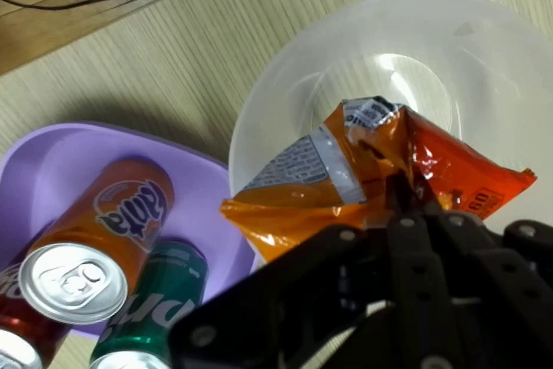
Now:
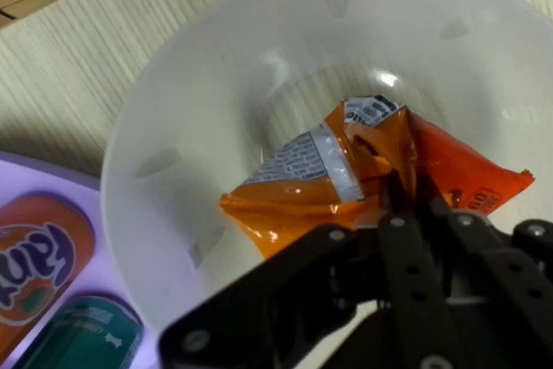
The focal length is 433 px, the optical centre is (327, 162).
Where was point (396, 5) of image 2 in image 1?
[425, 12]
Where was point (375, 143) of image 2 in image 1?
moved
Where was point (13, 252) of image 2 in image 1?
[134, 200]
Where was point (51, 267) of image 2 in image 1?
[157, 212]
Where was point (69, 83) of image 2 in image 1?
[161, 69]
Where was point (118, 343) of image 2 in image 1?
[197, 275]
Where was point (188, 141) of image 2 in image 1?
[267, 113]
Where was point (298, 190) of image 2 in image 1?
moved
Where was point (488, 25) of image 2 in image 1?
[490, 27]
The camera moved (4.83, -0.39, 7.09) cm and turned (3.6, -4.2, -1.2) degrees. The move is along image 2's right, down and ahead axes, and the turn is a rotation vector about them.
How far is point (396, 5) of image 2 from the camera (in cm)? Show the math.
Match in image 1: (425, 12)
Lens distortion: small
With the camera's turn undone = (425, 12) rotated by (-3.6, 4.2, 1.2) degrees = (460, 42)
Disparity in x = 460 − 396 = 64 px
Pixels from centre = 460 − 327 = 133 px
Depth = (focal length × move right − pixels from centre × move ahead) / disparity = (433 × 4.83 − 133 × 7.09) / 64 = (2091.39 − 942.97) / 64 = 1148.42 / 64 = 17.9 cm
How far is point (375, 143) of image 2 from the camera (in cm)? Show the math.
Match in image 1: it moved, so can't triangulate
Depth ≈ 16.0 cm
